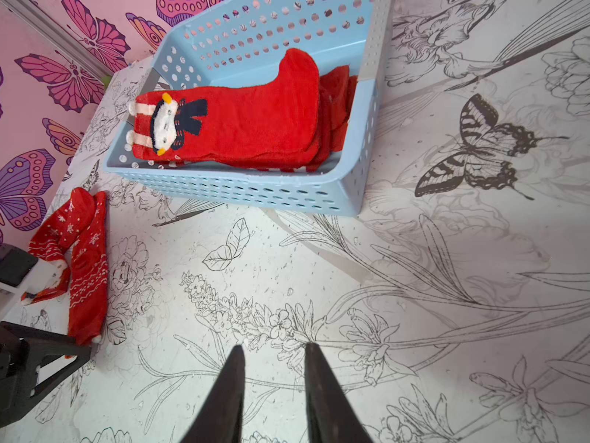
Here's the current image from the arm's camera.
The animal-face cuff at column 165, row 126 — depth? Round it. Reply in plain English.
It's about 0.29 m away.
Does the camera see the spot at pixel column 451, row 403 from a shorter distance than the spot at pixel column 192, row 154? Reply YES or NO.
YES
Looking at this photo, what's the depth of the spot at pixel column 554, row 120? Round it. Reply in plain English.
It's 0.19 m away.
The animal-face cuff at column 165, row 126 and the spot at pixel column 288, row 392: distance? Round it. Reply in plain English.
Roughly 0.29 m.
